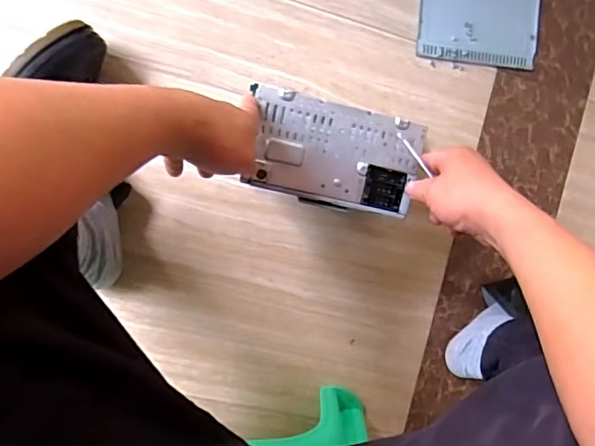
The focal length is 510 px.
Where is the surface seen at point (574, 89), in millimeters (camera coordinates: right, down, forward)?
(420, -202, 748)

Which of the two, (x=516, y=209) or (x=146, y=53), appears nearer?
(x=516, y=209)

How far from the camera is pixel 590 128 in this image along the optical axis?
2.435 feet

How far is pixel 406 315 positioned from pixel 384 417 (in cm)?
15.6

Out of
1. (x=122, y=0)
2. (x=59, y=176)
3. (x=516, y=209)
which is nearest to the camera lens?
(x=59, y=176)

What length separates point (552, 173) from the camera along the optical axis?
748mm

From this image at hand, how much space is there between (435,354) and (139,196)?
1.562 feet

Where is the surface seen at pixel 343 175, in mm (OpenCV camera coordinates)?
(50, -49, 539)

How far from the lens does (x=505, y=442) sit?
1.205ft

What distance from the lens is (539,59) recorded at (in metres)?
0.746

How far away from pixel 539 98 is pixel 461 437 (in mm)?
551

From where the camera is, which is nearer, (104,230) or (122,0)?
(104,230)

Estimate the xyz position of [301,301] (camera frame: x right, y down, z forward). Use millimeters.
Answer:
(7, 114, 735)

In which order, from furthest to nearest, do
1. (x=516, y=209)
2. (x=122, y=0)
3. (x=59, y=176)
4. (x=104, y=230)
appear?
(x=122, y=0), (x=104, y=230), (x=516, y=209), (x=59, y=176)

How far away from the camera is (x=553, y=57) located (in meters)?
0.746

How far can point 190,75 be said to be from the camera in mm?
731

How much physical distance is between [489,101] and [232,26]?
15.00 inches

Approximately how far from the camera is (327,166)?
0.538 m

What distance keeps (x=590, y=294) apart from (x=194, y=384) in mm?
559

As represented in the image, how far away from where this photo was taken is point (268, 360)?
733 millimetres

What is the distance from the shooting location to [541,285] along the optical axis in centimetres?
33.4

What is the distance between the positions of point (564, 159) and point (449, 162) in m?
0.408

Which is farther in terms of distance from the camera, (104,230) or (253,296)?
(253,296)
